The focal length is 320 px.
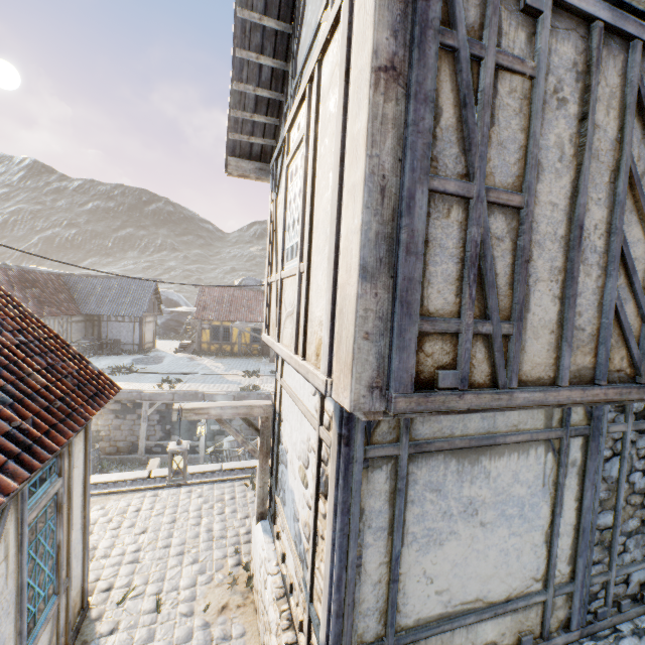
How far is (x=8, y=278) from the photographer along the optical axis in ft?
66.7

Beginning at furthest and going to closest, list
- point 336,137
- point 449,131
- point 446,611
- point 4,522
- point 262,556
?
point 262,556
point 446,611
point 4,522
point 336,137
point 449,131

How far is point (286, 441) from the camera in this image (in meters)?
4.59

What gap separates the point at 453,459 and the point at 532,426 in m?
1.00

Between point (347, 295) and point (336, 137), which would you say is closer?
point (347, 295)

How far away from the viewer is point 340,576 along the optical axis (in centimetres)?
272

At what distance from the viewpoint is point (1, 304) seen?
4.66m

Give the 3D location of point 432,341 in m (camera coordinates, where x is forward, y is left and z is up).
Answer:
(2.16, -0.74, -0.12)

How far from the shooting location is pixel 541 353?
248 cm

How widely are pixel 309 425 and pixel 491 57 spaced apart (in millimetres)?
3434

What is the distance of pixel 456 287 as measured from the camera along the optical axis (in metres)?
2.19

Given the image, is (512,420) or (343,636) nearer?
(343,636)

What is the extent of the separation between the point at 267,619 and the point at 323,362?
12.3ft

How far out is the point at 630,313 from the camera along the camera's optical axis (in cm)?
277

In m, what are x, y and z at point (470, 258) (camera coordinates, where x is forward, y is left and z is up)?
(2.16, -0.99, 0.43)

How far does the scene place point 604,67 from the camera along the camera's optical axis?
247cm

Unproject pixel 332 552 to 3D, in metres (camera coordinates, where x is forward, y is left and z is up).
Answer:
(2.70, -0.08, -1.92)

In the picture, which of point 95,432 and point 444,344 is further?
point 95,432

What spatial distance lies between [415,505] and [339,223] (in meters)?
2.55

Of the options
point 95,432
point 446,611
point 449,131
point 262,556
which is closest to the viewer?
point 449,131

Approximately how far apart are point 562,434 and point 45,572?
5779 millimetres

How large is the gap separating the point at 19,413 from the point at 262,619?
3.94m

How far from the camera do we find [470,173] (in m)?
2.16
